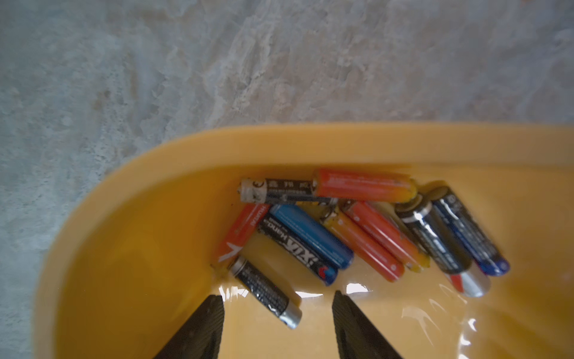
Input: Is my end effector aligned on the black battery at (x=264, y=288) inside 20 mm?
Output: yep
